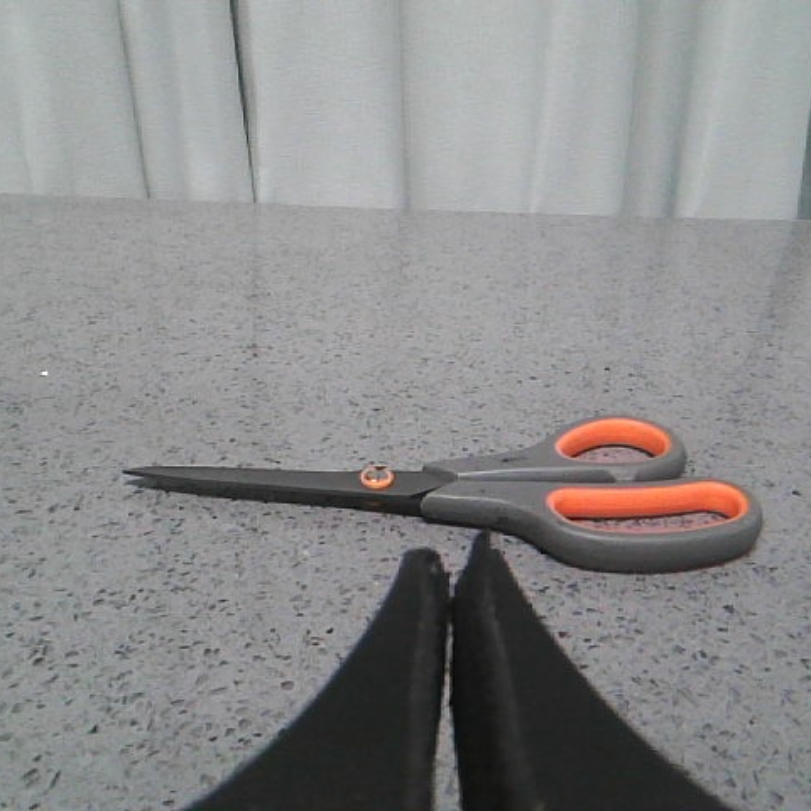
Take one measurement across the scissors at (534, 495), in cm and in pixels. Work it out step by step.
Actual span ≈ 17.3 cm
Endpoints: (205, 495), (751, 495)
Span in pixels = 751 − 205 = 546 px
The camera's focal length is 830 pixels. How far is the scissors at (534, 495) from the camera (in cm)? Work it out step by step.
Distance = focal length × actual span / span in pixels = 830 × 17.3 / 546 = 26.3 cm
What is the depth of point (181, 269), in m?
0.457
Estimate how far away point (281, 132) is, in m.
0.561
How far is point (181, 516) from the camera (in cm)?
25.7
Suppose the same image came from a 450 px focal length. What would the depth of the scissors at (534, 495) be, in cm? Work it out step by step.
Distance = focal length × actual span / span in pixels = 450 × 17.3 / 546 = 14.3 cm
